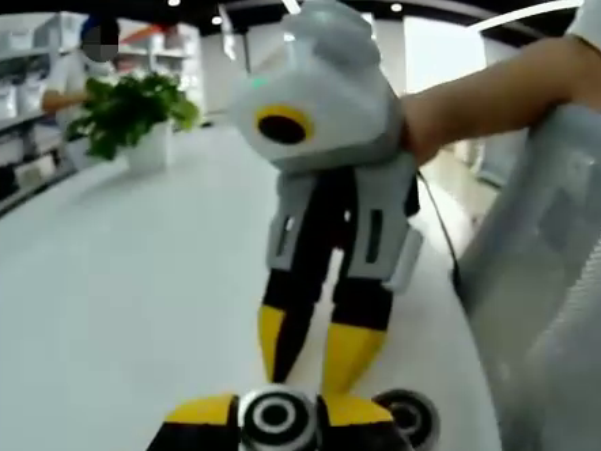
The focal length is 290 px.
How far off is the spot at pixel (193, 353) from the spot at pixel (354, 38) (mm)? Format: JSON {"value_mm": 203}
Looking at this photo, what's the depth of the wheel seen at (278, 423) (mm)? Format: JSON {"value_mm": 109}
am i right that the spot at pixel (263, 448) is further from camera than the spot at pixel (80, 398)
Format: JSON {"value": false}
